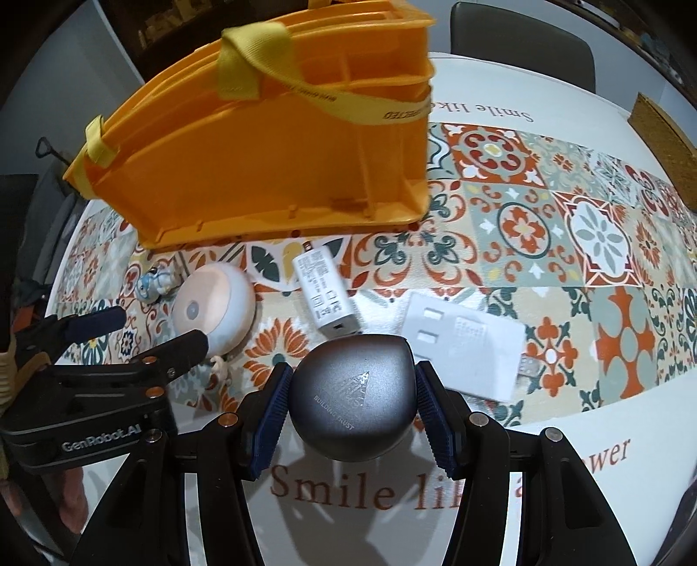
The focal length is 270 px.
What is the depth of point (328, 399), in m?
0.096
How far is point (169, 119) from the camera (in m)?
0.097
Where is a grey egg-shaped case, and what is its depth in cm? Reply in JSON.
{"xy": [352, 396], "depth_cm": 9.5}
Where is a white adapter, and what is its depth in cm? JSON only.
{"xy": [466, 344], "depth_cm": 14.0}
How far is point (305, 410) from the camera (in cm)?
9.6
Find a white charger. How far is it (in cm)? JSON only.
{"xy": [325, 296], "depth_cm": 14.3}
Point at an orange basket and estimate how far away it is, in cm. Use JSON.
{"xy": [270, 174], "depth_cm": 15.8}
